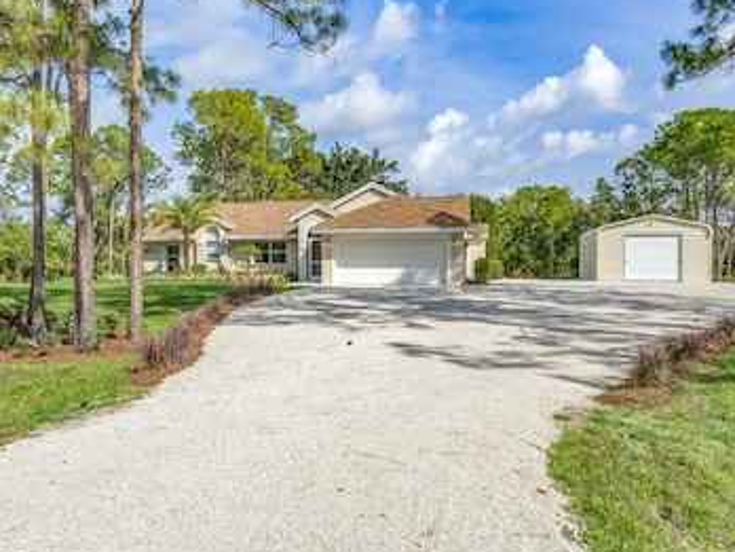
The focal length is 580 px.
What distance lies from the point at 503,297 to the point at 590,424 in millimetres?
11163

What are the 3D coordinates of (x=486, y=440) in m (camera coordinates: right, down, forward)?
(0.84, 1.19, 4.26)

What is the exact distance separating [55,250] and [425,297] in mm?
19564

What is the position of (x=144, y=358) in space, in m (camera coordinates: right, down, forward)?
(-2.64, 0.96, 6.66)

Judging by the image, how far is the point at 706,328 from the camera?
29.2 feet

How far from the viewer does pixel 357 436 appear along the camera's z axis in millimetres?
4338

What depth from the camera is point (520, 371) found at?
21.6ft

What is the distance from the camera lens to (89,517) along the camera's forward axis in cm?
299

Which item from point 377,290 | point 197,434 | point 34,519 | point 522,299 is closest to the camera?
point 34,519

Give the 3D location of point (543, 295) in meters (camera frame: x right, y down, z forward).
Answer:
(4.81, 0.51, 16.37)

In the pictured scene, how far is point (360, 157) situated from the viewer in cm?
4369

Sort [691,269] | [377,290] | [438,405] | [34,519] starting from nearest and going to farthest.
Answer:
[34,519], [438,405], [377,290], [691,269]

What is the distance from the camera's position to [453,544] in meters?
2.75

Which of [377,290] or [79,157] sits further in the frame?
[377,290]

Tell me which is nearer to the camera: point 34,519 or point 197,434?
point 34,519

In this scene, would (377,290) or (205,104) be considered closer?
(377,290)

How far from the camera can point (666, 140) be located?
32.9 m

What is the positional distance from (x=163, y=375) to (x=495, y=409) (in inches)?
142

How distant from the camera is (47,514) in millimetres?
3014

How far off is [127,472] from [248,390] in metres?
2.16

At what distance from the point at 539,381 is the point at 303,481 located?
337 cm

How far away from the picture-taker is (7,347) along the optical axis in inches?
316

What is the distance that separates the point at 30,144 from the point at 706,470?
251 inches
